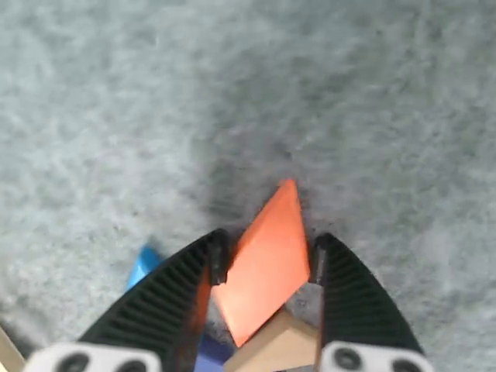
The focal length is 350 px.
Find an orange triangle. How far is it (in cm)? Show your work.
Pixel: (269, 267)
Endpoints: (238, 242), (299, 288)
Apparent span = √((299 - 238)² + (288 - 242)²) = 76 px
True span ≈ 2.5 cm
Distance from the camera = focal length × true span / apparent span = 350 × 2.5 / 76 = 11.5 cm
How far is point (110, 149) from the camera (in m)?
0.101
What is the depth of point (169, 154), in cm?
10.1
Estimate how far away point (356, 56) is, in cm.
8.6
